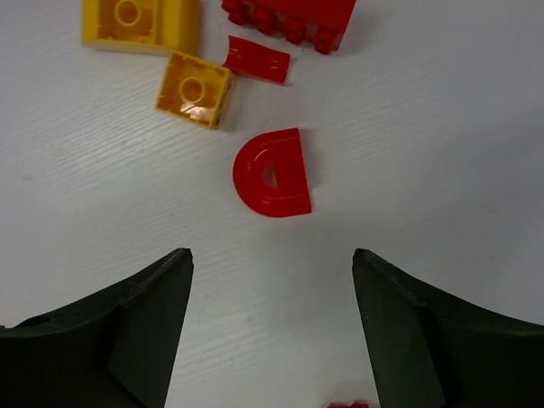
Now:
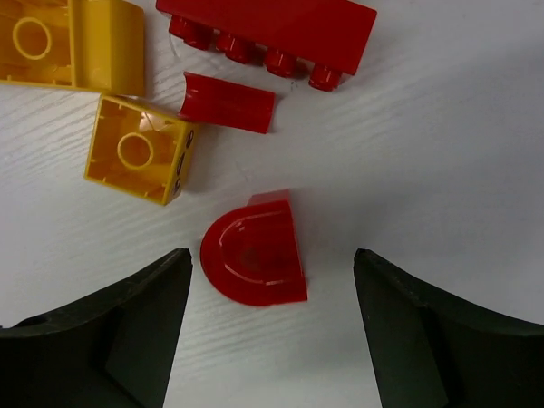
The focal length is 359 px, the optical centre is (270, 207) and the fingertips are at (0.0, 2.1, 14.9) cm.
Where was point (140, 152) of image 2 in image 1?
[195, 92]
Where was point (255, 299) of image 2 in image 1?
[272, 211]
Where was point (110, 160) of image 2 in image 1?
[173, 97]
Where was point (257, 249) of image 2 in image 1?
[275, 169]
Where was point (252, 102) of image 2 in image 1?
[274, 60]
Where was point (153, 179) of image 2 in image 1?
[202, 113]
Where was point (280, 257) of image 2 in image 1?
[292, 175]
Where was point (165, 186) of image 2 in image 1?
[210, 119]
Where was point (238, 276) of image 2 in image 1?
[260, 191]
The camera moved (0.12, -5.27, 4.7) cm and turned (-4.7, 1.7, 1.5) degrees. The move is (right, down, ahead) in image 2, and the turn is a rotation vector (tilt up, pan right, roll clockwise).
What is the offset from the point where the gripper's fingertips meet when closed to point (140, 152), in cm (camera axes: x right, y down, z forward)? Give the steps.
In image 1: (195, 92)
Lens distortion: small
Without the rotation = (195, 92) rotated by (4.7, -1.7, -1.5) degrees = (178, 60)
Disparity in y = 60 - 152 = -92 px
Pixels from centre = 60 - 207 = -147 px
Depth = (focal length * move down - pixels from centre * move ahead) / disparity = (359 * (-5.27) - (-147) * 4.7) / (-92) = (-1891.93 - (-690.9)) / (-92) = -1201.03 / (-92) = 13.1 cm
Right of the camera = (x - centre x) * depth / focal length = (140 - 270) * 13.1 / 359 = -4.7 cm
Down from the camera = (y - centre y) * depth / focal length = (152 - 207) * 13.1 / 359 = -2.0 cm
From the fingertips = (right, down, depth) - fingertips = (-4.7, -2.0, 13.1) - (0.0, 2.1, 14.9) = (-4.7, -4.1, -1.8) cm
If I closed now, would that point be between the fingertips? no
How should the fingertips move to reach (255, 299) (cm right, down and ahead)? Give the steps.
In image 1: (272, 211)
Lens distortion: small
Without the rotation = (272, 211) rotated by (4.7, -1.7, -1.5) degrees = (261, 182)
Disparity in y = 182 - 299 = -117 px
Pixels from centre = 182 - 207 = -25 px
Depth = (focal length * move down - pixels from centre * move ahead) / disparity = (359 * (-5.27) - (-25) * 4.7) / (-117) = (-1891.93 - (-117.5)) / (-117) = -1774.43 / (-117) = 15.2 cm
Right of the camera = (x - centre x) * depth / focal length = (255 - 270) * 15.2 / 359 = -0.6 cm
Down from the camera = (y - centre y) * depth / focal length = (299 - 207) * 15.2 / 359 = 3.9 cm
From the fingertips = (right, down, depth) - fingertips = (-0.6, 3.9, 15.2) - (0.0, 2.1, 14.9) = (-0.6, 1.8, 0.3) cm
If I closed now, would that point be between the fingertips? maybe
